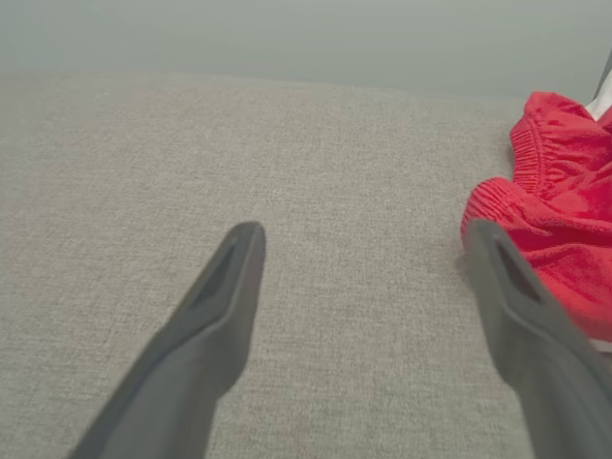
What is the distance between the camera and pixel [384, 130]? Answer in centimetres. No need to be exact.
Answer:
34cm
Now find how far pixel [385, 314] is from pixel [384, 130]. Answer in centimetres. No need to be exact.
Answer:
16cm
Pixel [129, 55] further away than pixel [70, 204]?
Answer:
Yes
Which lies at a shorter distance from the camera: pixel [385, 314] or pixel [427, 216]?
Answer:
Pixel [385, 314]
